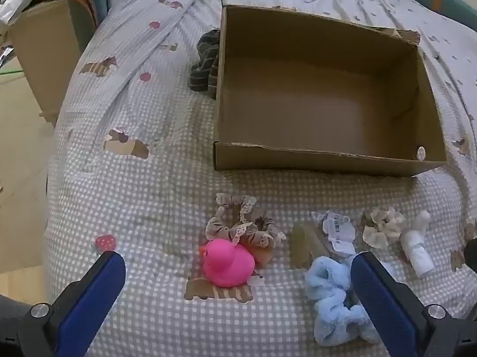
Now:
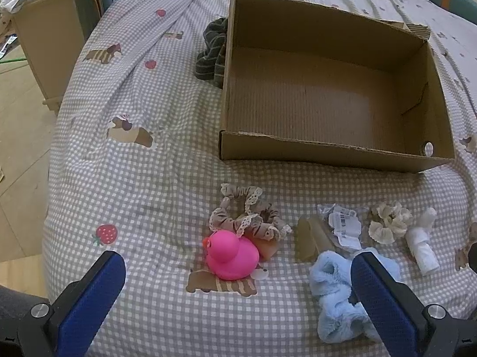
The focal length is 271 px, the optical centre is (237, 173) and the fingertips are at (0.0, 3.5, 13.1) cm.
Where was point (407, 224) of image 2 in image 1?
[401, 227]
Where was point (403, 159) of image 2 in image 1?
[396, 164]
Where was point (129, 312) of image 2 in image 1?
[128, 320]
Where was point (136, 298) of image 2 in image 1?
[136, 306]
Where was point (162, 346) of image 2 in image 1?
[162, 352]
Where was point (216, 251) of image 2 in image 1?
[212, 259]
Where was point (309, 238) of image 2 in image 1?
[303, 244]
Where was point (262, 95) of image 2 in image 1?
[255, 105]
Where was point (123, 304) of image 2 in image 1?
[123, 311]
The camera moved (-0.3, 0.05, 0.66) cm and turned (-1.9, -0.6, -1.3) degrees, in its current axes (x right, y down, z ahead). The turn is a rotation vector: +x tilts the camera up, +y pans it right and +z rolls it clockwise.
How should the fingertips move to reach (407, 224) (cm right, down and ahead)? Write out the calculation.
Same point in image 1: (401, 227)
Lens distortion: too large to triangulate
Estimated depth ~ 25.1 cm
Right of the camera ~ 18.6 cm
Down from the camera ~ 5.5 cm
From the fingertips = (right, down, depth) - fingertips = (18.6, 5.5, 25.1) - (0.0, 3.5, 13.1) = (18.6, 2.0, 12.0) cm
Between the fingers? no
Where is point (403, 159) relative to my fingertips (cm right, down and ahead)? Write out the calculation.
Same point in image 1: (396, 164)
Lens distortion: too large to triangulate
Estimated depth ~ 26.1 cm
Right of the camera ~ 18.4 cm
Down from the camera ~ -1.6 cm
From the fingertips = (right, down, depth) - fingertips = (18.4, -1.6, 26.1) - (0.0, 3.5, 13.1) = (18.4, -5.1, 13.0) cm
Between the fingers? no
